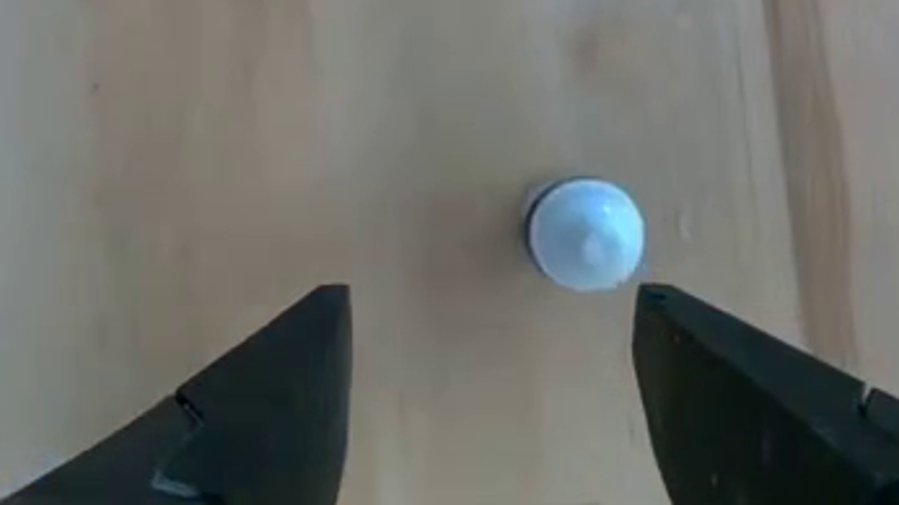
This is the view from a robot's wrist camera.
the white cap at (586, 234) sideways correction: Right by 1.4cm
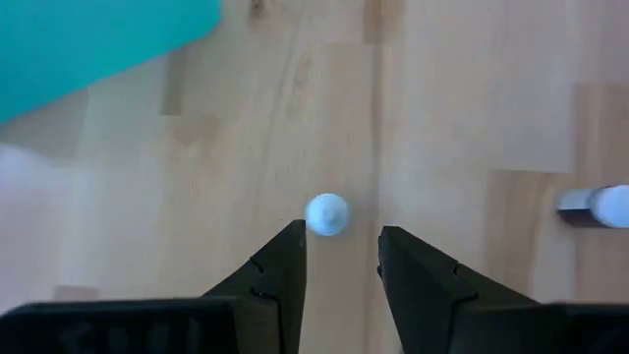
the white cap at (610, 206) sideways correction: Right by 11.0cm
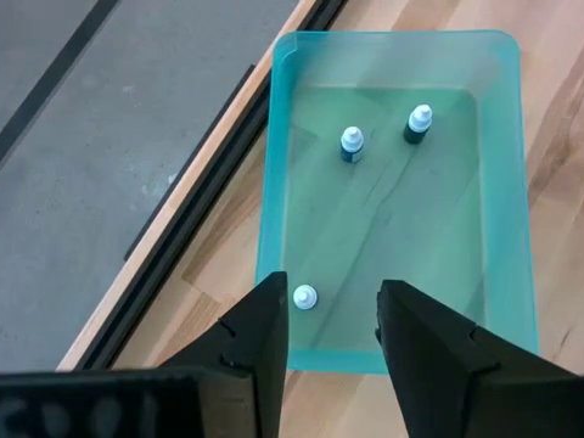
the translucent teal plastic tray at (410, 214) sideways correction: Right by 8.3cm
